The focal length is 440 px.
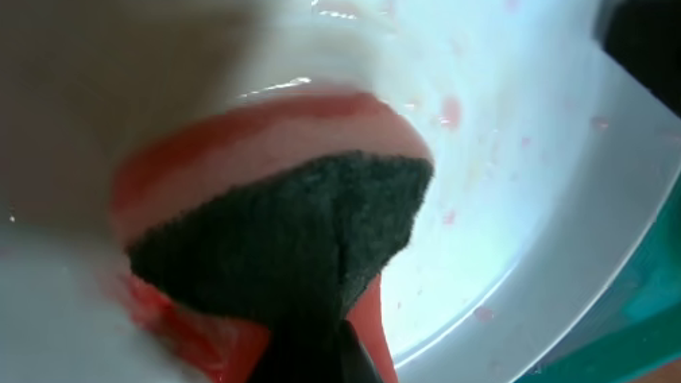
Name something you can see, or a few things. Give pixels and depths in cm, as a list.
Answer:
- wet plate [527, 104]: 11.4 cm
- sponge [285, 232]: 6.7 cm

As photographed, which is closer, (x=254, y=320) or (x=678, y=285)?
(x=254, y=320)

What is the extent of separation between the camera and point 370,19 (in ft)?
0.275

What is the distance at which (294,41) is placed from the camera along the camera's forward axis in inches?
3.20

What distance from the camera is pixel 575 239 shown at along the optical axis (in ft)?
0.489

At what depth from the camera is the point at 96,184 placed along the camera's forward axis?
0.080 m

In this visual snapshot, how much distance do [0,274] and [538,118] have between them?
0.129 metres

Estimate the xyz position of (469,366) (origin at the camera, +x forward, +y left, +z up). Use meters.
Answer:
(0.155, -0.045, -0.061)

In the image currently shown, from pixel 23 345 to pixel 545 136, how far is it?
13.8 centimetres

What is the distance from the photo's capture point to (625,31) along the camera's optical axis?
0.098 meters

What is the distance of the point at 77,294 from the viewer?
9.1 centimetres

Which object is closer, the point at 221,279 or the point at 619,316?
the point at 221,279

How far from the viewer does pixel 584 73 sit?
11.4cm

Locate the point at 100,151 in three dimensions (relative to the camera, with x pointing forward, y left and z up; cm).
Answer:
(7.8, 4.4, 0.7)

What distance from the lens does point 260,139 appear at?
79mm

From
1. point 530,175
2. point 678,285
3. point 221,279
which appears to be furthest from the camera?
point 678,285

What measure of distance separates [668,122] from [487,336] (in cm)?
8.6
